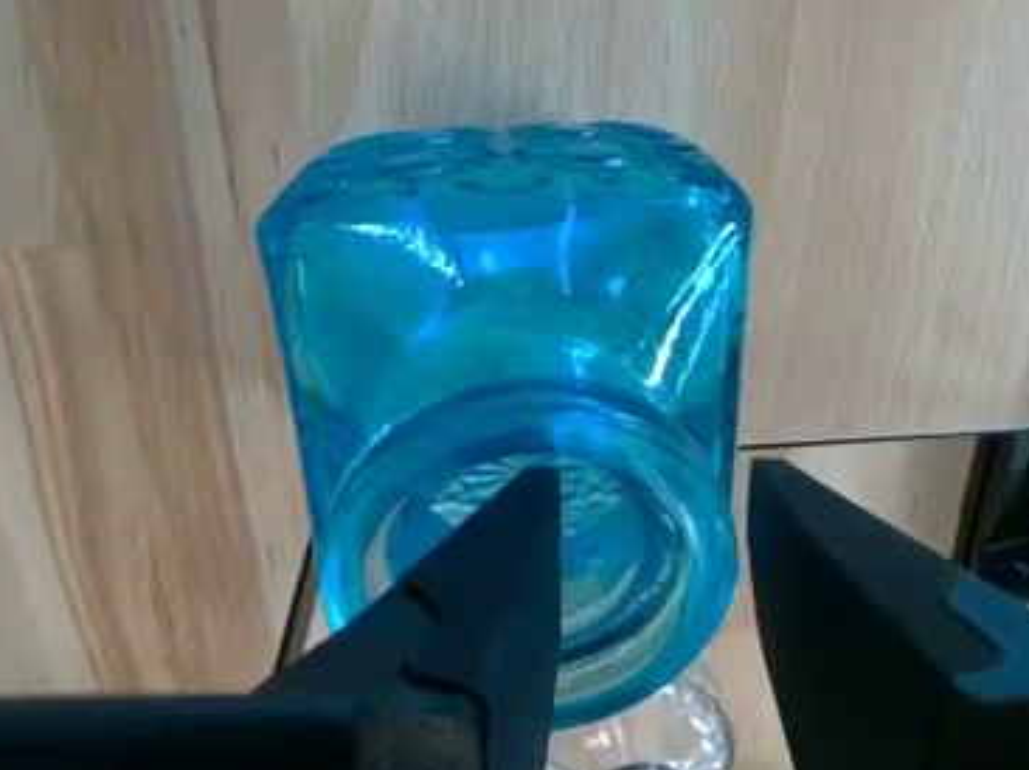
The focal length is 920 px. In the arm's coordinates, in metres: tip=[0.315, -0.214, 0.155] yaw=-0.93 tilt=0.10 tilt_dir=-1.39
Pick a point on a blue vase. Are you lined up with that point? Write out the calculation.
Blue vase: at (504, 414)
Where the gripper would land: (646, 456)
Error right in the picture ≈ -0.019 m
Error up in the picture ≈ 0.005 m
Picture right, in the arm's axes = (cos(yaw), sin(yaw)) = (cos(-0.93), sin(-0.93)) = (0.598, -0.802)
Picture up, in the arm's axes = (-sin(yaw), cos(yaw)) = (0.802, 0.598)
Move = error right × picture right + error up × picture up = -0.019 × (0.598, -0.802) + 0.005 × (0.802, 0.598) = (-0.007, 0.018) m
New position = tip + move = (0.315, -0.214) + (-0.007, 0.018) = (0.308, -0.196) m
Distance to move = √((-0.007)² + 0.018²) = 0.019 m
Lined up (within 0.02 m)? 0.019 < 0.02, so yes
